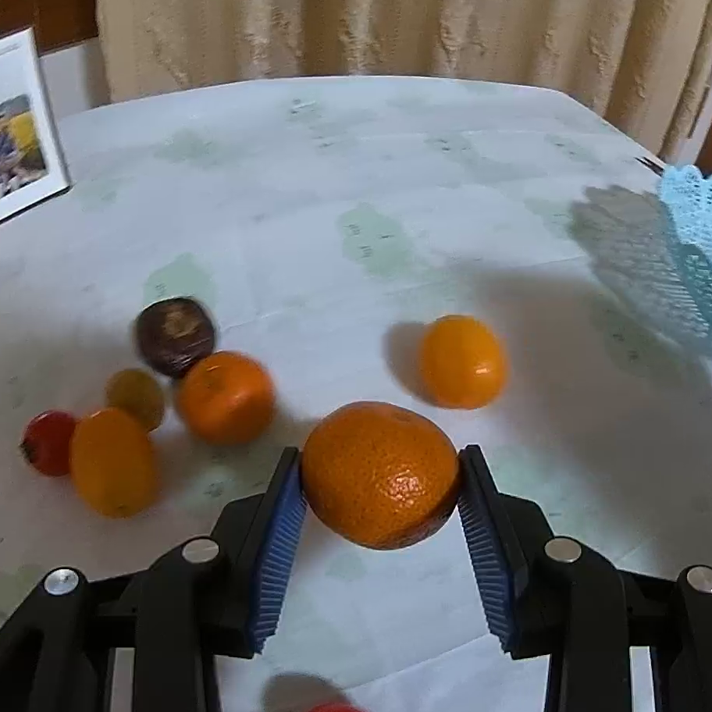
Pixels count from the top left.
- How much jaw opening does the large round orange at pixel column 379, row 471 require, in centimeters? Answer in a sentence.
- The true width of the large round orange at pixel column 379, row 471 is 3.6 centimetres.
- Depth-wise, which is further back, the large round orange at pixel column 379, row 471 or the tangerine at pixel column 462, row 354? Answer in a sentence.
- Comparing the tangerine at pixel column 462, row 354 and the large round orange at pixel column 379, row 471, the more distant object is the tangerine.
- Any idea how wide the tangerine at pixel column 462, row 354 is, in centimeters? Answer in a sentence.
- To fit around the tangerine at pixel column 462, row 354, the fingers should spread 3.8 centimetres.
